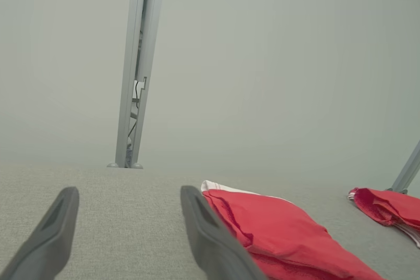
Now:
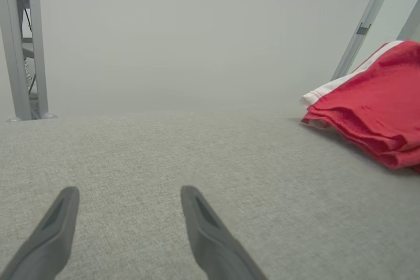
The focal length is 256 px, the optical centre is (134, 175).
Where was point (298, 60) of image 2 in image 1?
[363, 147]
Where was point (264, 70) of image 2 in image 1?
[327, 152]
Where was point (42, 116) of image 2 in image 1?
[132, 165]
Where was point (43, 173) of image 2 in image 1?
[140, 196]
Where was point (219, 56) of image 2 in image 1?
[281, 136]
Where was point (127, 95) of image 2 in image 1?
[198, 157]
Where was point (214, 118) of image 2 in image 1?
[253, 185]
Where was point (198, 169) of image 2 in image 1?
hidden
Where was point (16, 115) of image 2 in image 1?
[115, 161]
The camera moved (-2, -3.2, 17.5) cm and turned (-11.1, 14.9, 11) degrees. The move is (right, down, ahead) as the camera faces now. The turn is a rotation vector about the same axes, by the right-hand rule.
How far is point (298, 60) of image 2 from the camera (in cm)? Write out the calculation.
Same point in image 1: (363, 147)
Lens distortion: too large to triangulate
Depth ≈ 78.5 cm
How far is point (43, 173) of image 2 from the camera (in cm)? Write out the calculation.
Same point in image 1: (140, 196)
Lens distortion: small
With the camera's turn undone = (140, 196) rotated by (11.1, -14.9, -11) degrees = (72, 151)
Parallax in x = 72 - 43 = 29 px
Pixels from centre = 72 - 134 = -62 px
Depth = (focal length * move right - pixels from centre * move ahead) / parallax = (256 * (-2) - (-62) * 17.5) / 29 = (-512 - (-1085)) / 29 = 573 / 29 = 19.8 cm
